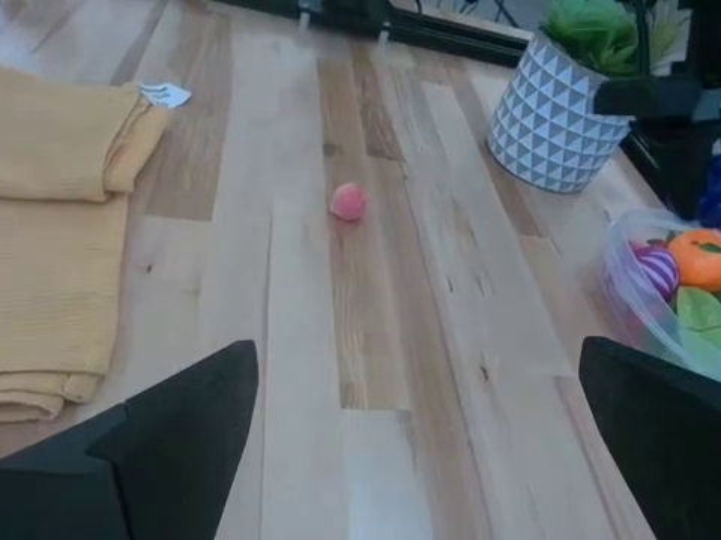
the surface at (561, 327) depth estimate	37.7 cm
the surface at (131, 93) z-depth	40.4 cm
the surface at (332, 140) depth from viewpoint	47.4 cm
closer: the surface at (567, 50) or the surface at (711, 435)	the surface at (711, 435)
distance from camera to the surface at (338, 468)	26.2 cm
the surface at (681, 396) camera range	7.5 cm
